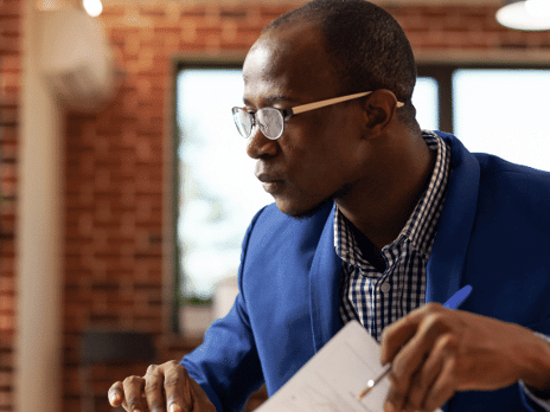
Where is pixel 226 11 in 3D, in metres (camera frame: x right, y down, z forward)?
(-0.31, -1.24, 5.15)

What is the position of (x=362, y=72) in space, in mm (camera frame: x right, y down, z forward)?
(132, -201, 1220)

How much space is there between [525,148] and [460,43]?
79cm

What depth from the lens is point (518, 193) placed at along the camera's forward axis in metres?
1.13

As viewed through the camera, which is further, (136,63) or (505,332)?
(136,63)

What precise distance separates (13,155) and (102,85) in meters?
0.75

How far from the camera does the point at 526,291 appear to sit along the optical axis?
1.03m

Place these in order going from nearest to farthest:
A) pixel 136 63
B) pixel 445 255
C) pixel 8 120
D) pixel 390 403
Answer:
pixel 390 403 → pixel 445 255 → pixel 8 120 → pixel 136 63

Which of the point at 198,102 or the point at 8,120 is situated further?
the point at 198,102

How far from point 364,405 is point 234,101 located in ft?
15.1

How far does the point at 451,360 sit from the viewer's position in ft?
2.23

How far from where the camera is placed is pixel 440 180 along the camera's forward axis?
1.20m

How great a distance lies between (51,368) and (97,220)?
3.12ft

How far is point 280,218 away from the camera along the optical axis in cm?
133

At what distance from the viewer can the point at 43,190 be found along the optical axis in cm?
462

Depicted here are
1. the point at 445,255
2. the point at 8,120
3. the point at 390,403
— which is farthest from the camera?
the point at 8,120

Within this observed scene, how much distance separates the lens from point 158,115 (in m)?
5.11

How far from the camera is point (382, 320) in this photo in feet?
3.87

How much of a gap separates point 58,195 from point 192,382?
4117 millimetres

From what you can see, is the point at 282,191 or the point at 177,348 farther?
the point at 177,348

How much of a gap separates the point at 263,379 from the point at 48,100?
12.3ft

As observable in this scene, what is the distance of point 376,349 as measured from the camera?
2.37 ft

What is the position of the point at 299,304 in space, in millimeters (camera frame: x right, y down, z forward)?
(35, 144, 1164)
